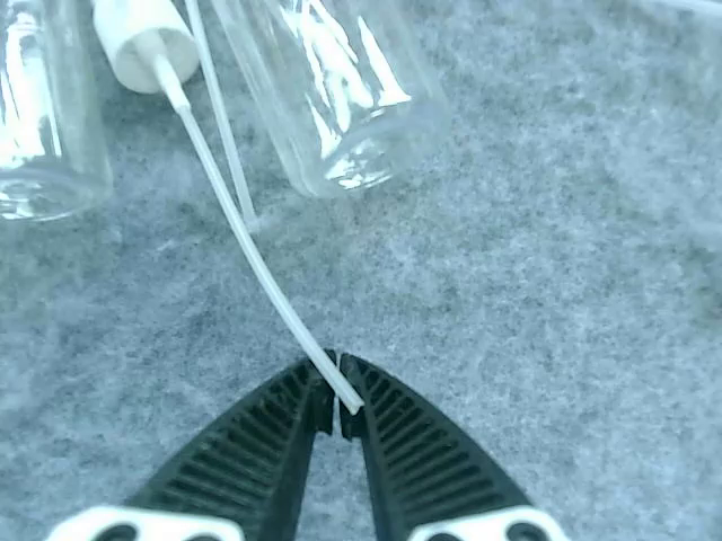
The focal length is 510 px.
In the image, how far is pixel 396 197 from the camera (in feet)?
0.467

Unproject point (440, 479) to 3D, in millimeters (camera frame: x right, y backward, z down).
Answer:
(11, -86, 35)

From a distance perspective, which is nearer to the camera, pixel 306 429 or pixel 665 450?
pixel 306 429

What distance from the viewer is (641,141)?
14.2 cm

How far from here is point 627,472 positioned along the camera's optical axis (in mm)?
129

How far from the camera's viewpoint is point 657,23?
0.482ft

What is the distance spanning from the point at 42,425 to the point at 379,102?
12.2 cm

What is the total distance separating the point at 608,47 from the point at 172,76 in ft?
0.401

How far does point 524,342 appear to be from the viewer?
0.135 meters

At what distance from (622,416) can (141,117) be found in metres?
0.156

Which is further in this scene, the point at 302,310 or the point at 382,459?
the point at 302,310

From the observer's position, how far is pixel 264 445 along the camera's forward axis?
9.4 centimetres

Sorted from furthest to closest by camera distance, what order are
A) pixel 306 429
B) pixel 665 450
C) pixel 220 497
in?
pixel 665 450 → pixel 306 429 → pixel 220 497

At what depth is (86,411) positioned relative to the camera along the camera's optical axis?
0.447 ft

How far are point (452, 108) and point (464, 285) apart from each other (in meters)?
0.051

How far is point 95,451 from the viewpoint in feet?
0.441

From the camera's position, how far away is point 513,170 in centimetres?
14.2

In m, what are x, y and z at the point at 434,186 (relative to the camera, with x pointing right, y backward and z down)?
(0.017, -0.142, -0.024)

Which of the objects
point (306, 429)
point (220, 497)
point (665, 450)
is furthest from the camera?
point (665, 450)

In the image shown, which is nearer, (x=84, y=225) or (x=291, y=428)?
(x=291, y=428)

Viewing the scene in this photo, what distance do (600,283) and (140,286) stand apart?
0.411 feet

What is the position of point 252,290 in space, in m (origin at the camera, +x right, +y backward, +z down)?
(-0.033, -0.140, 0.005)
